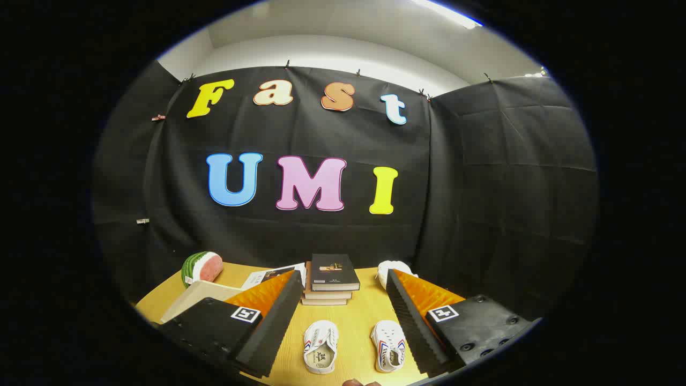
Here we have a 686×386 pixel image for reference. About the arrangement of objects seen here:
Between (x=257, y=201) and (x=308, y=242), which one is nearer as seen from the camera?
(x=257, y=201)

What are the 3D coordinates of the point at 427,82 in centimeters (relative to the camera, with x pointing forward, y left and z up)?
(104.0, -67.4, 114.0)

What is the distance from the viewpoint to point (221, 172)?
73.3 centimetres

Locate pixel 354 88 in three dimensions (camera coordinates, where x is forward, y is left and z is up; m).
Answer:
(0.887, -0.040, 0.801)

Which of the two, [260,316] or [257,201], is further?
[257,201]

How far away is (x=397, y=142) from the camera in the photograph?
3.283ft

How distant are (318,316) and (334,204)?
627 mm

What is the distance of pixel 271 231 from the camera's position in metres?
0.839

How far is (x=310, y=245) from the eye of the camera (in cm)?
90.1

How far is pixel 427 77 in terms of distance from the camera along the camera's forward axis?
103.4 cm

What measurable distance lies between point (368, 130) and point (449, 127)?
581 mm

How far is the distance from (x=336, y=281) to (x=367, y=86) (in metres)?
1.230

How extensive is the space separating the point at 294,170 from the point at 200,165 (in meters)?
0.556

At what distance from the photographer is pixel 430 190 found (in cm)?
108.3

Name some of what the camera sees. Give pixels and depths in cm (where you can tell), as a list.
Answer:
- open magazine (266,276)
- wooden table (351,317): 44.4 cm
- watermelon slice (201,267)

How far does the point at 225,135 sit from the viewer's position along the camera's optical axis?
711 mm

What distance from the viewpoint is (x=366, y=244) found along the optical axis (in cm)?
99.7

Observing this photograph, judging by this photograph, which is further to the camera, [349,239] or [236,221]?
[349,239]
